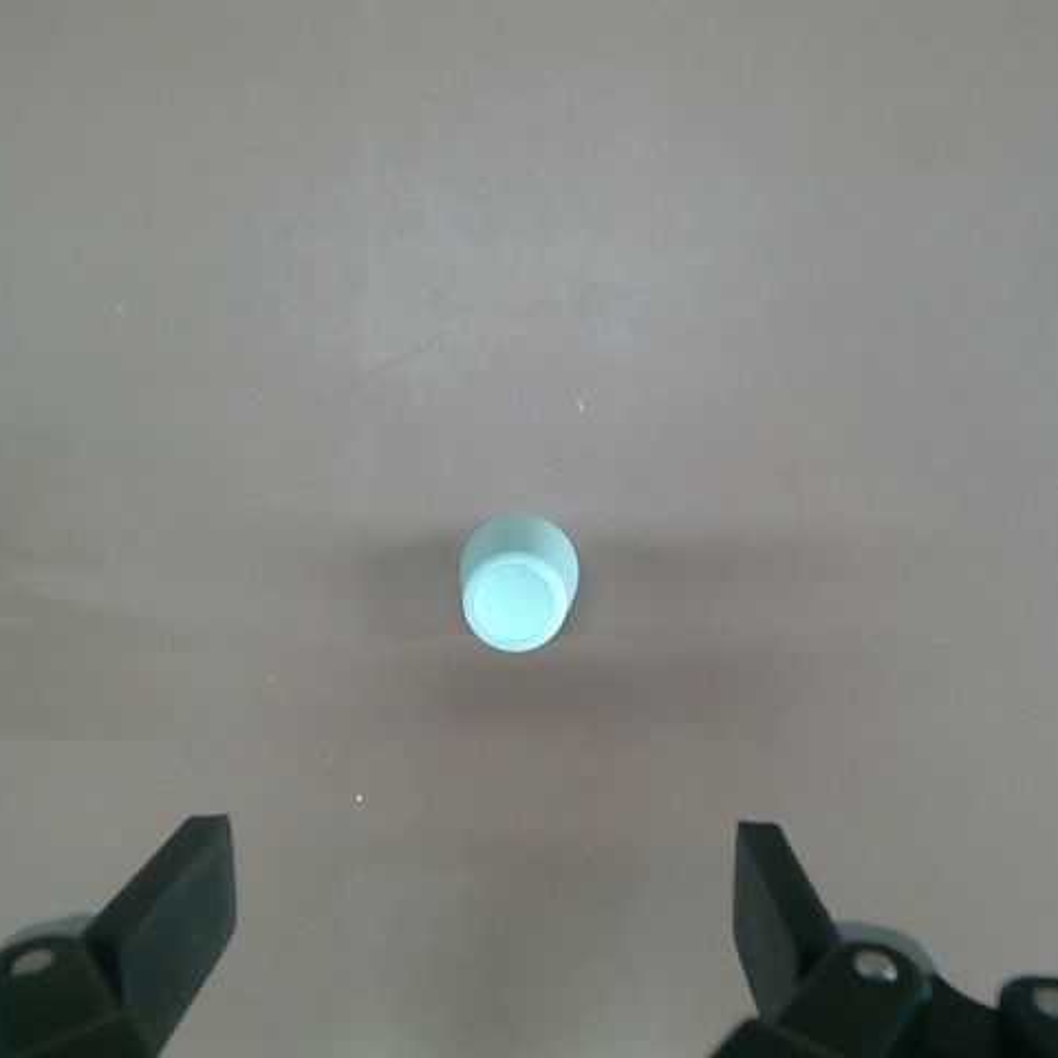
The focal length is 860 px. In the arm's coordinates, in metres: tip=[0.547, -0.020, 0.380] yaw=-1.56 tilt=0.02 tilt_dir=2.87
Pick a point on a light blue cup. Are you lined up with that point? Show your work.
Light blue cup: pixel (516, 560)
Where the gripper would land: (526, 571)
Error right in the image ≈ -0.006 m
Error up in the image ≈ 0.006 m
Image right, in the arm's axes = (cos(yaw), sin(yaw)) = (cos(-1.56), sin(-1.56)) = (0.011, -1.000)
Image up, in the arm's axes = (-sin(yaw), cos(yaw)) = (1.000, 0.011)
Move = error right * image right + error up * image up = -0.006 * (0.011, -1.000) + 0.006 * (1.000, 0.011) = (0.006, 0.006) m
New position = tip + move = (0.547, -0.020) + (0.006, 0.006) = (0.553, -0.014) m
Length of the move = sqrt(0.006^2 + 0.006^2) = 0.008 m
Lined up (within 0.02 m)? 0.008 < 0.02, so yes
